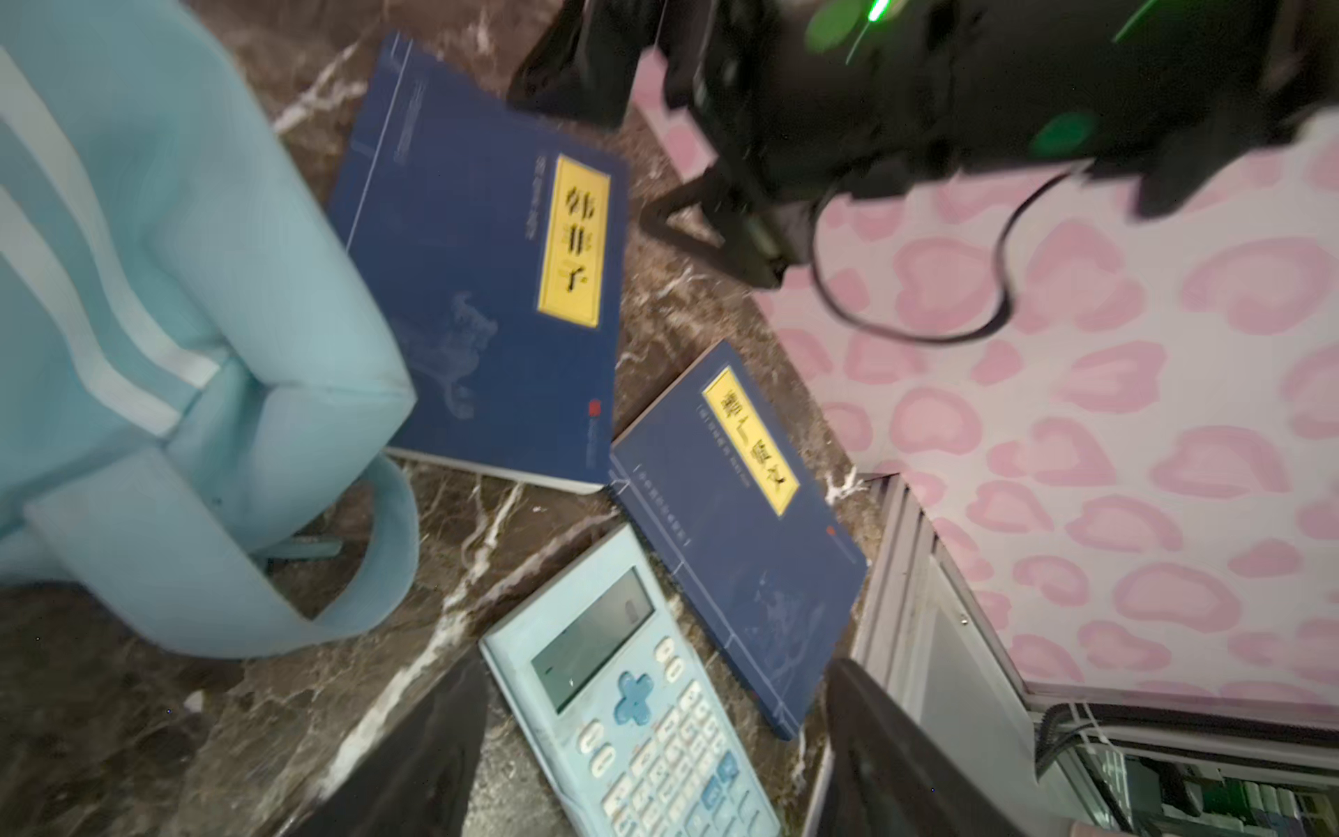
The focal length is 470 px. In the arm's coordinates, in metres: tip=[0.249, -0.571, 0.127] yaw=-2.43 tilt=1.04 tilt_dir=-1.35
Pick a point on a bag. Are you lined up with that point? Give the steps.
Bag: at (206, 390)
Going straight down, the gripper lands at: (455, 663)
Offset right in the picture ≈ -0.086 m
Offset up in the picture ≈ 0.065 m
Picture right, in the arm's axes = (cos(yaw), sin(yaw)) = (cos(-2.43), sin(-2.43)) = (-0.757, -0.653)
Picture up, in the arm's axes = (-sin(yaw), cos(yaw)) = (0.653, -0.757)
Move = offset right · picture right + offset up · picture up = -0.086 · (-0.757, -0.653) + 0.065 · (0.653, -0.757) = (0.108, 0.007) m
New position = tip + move = (0.249, -0.571) + (0.108, 0.007) = (0.357, -0.564) m
Distance to move = √(0.108² + 0.007²) = 0.108 m
Lined up (within 0.02 m)? 0.108 ≥ 0.02, so no
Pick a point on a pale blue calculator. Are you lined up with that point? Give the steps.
Pale blue calculator: at (593, 660)
Going straight down, the gripper lands at: (455, 663)
Offset right in the picture ≈ 0.051 m
Offset up in the picture ≈ 0.000 m
Picture right, in the arm's axes = (cos(yaw), sin(yaw)) = (cos(-2.43), sin(-2.43)) = (-0.757, -0.653)
Picture up, in the arm's axes = (-sin(yaw), cos(yaw)) = (0.653, -0.757)
Move = offset right · picture right + offset up · picture up = 0.051 · (-0.757, -0.653) + 0.000 · (0.653, -0.757) = (-0.039, -0.033) m
New position = tip + move = (0.249, -0.571) + (-0.039, -0.033) = (0.210, -0.604) m
Distance to move = √((-0.039)² + (-0.033)²) = 0.051 m
Lined up (within 0.02 m)? 0.051 ≥ 0.02, so no
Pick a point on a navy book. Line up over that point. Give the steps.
Navy book: at (476, 204)
Going straight down, the gripper lands at: (455, 663)
Offset right in the picture ≈ -0.023 m (as if seen from straight overhead; perspective puts the point's pixel right of the landing spot)
Offset up in the picture ≈ 0.186 m
Picture right, in the arm's axes = (cos(yaw), sin(yaw)) = (cos(-2.43), sin(-2.43)) = (-0.757, -0.653)
Picture up, in the arm's axes = (-sin(yaw), cos(yaw)) = (0.653, -0.757)
Move = offset right · picture right + offset up · picture up = -0.023 · (-0.757, -0.653) + 0.186 · (0.653, -0.757) = (0.139, -0.126) m
New position = tip + move = (0.249, -0.571) + (0.139, -0.126) = (0.388, -0.697) m
Distance to move = √(0.139² + (-0.126)²) = 0.188 m
Lined up to begin with (within 0.02 m)? 0.188 ≥ 0.02, so no
